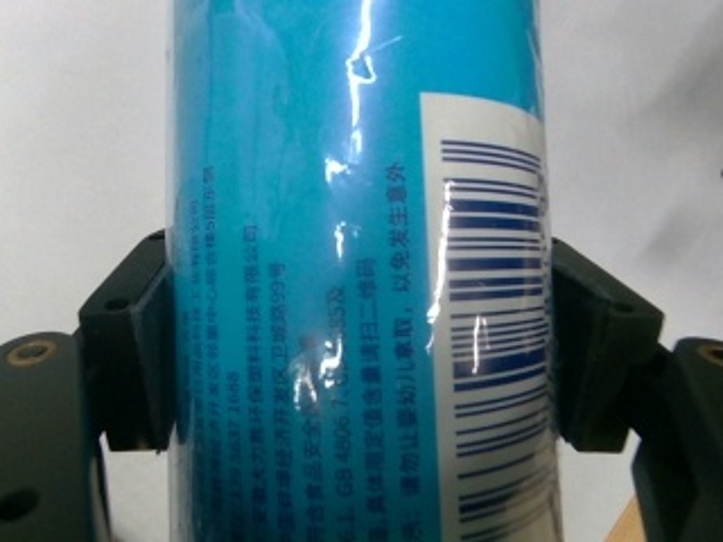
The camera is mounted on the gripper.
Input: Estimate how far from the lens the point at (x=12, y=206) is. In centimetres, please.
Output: 20.9cm.
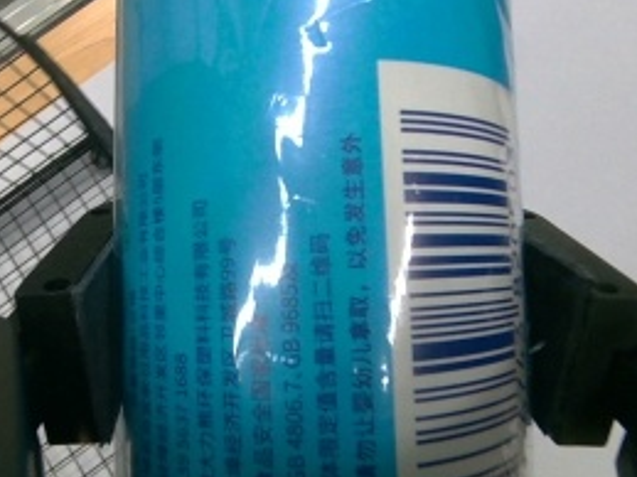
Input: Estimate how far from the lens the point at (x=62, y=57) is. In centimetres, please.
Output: 33.1cm.
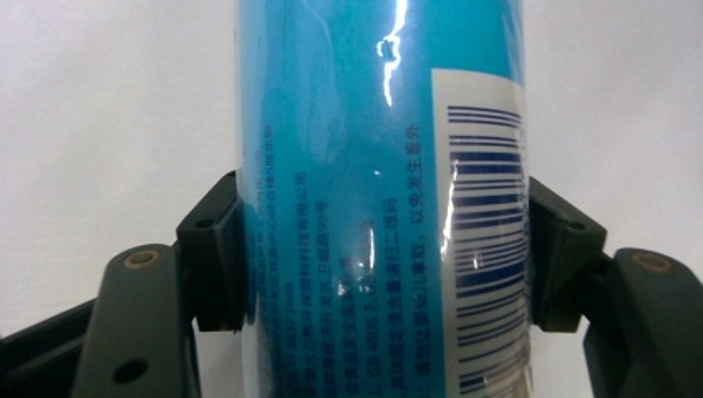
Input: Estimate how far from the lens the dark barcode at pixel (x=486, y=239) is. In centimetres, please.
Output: 5.7cm.
